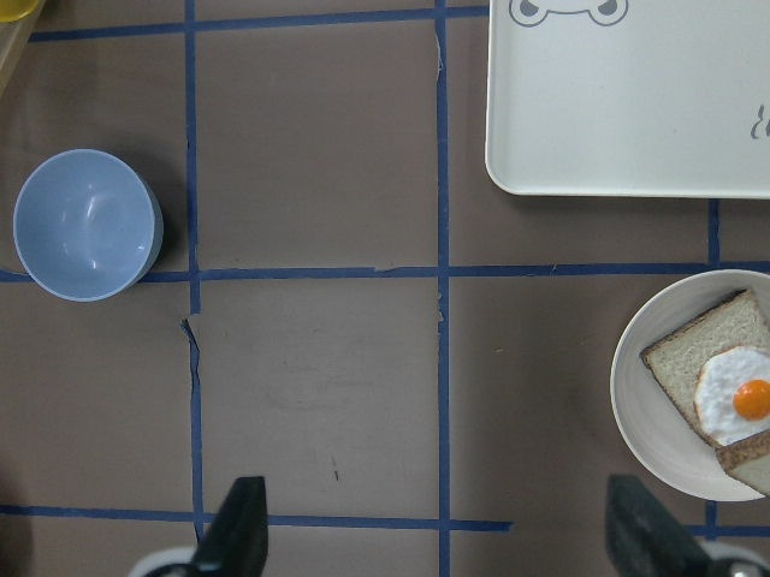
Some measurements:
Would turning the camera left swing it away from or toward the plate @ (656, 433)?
Away from
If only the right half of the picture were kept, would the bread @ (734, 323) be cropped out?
No
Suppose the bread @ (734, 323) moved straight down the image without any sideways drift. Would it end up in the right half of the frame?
Yes
